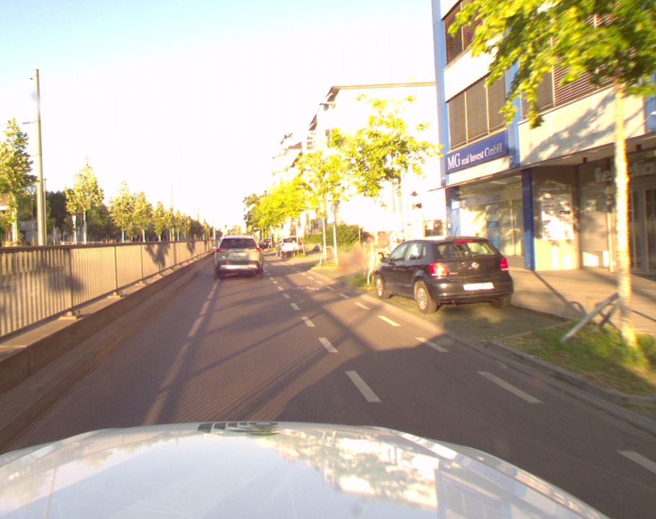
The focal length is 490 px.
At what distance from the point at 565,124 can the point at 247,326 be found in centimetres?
1019

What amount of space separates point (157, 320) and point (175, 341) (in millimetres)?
1963

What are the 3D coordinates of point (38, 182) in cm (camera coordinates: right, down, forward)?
(-1214, -313, 1847)

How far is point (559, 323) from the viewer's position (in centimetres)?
801

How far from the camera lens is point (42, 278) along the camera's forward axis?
530cm

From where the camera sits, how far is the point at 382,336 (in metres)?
7.85

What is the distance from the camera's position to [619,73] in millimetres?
6169

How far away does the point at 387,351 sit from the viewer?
6846 millimetres

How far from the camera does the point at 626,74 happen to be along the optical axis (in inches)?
240

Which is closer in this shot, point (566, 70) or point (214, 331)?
point (566, 70)

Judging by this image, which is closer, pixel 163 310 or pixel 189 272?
pixel 163 310

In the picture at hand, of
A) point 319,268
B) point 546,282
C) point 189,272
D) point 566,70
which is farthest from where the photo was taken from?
point 319,268

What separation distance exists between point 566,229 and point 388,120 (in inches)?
250

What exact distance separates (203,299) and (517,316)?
678 centimetres

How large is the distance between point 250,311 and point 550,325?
17.3ft

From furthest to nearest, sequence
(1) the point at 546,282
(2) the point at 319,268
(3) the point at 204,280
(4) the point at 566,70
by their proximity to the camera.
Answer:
(2) the point at 319,268 > (3) the point at 204,280 > (1) the point at 546,282 > (4) the point at 566,70

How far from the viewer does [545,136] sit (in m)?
14.7

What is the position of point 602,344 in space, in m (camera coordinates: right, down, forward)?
(2.91, 0.91, 6.21)

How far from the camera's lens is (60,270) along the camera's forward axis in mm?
5922

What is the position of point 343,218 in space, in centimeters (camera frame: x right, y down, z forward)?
(82, -350, 4296)

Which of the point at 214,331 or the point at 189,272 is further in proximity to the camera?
the point at 189,272

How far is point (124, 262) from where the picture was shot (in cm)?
941

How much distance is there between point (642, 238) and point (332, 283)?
9178 mm
